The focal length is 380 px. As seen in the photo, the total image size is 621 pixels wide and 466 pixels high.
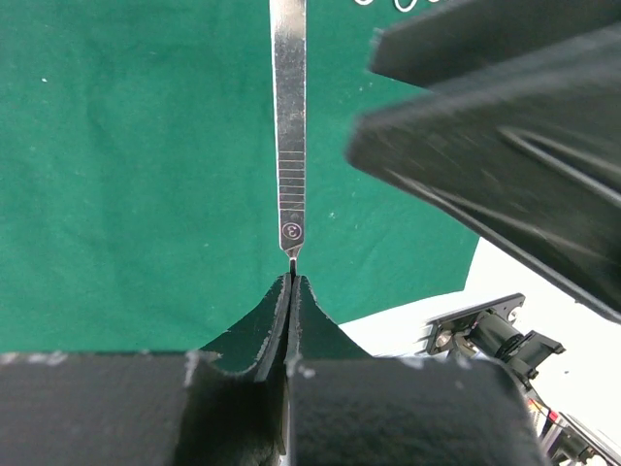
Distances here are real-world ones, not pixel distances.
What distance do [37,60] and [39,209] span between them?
95 mm

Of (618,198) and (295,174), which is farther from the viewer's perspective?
(295,174)

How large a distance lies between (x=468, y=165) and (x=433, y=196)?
0.011 m

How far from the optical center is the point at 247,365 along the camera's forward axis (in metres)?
0.066

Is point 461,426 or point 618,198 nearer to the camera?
point 461,426

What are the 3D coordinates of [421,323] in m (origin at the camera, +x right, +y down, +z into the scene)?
(0.162, 0.124, 0.545)

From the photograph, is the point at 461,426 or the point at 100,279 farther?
the point at 100,279

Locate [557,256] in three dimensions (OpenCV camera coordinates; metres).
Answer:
(0.058, 0.005, 0.088)

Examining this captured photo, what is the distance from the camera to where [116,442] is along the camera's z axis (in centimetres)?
2.9

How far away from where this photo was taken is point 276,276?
0.379 meters

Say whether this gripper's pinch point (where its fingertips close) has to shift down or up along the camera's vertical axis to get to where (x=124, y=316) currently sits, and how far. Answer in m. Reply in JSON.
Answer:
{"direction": "down", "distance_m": 0.051}

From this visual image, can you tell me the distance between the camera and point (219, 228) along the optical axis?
326 mm

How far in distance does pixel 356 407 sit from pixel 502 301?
659mm

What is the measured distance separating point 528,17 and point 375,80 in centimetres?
22.4

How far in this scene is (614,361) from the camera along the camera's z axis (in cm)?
72.4

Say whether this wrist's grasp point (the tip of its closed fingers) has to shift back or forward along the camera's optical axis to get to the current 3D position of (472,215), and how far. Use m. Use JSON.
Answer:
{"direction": "back", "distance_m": 0.058}

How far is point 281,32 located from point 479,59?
6.8 centimetres

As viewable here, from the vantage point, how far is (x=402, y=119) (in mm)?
84

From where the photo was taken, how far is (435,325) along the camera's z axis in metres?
0.558

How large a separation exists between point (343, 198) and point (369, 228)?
53mm

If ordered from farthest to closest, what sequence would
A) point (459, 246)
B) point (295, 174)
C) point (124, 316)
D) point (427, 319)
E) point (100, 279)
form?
1. point (427, 319)
2. point (459, 246)
3. point (124, 316)
4. point (100, 279)
5. point (295, 174)

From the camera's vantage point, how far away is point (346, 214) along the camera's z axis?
0.381 m

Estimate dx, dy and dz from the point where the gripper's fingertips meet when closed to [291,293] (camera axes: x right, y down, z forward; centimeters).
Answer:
(0.0, 0.1, -2.9)

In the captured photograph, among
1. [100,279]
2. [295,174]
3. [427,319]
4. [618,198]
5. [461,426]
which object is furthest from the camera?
[427,319]

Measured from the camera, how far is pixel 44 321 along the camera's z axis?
0.295 metres

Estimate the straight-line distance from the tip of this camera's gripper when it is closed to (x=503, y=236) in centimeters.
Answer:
8.0

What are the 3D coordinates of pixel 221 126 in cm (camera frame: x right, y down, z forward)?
(-6.5, -8.3, 28.6)
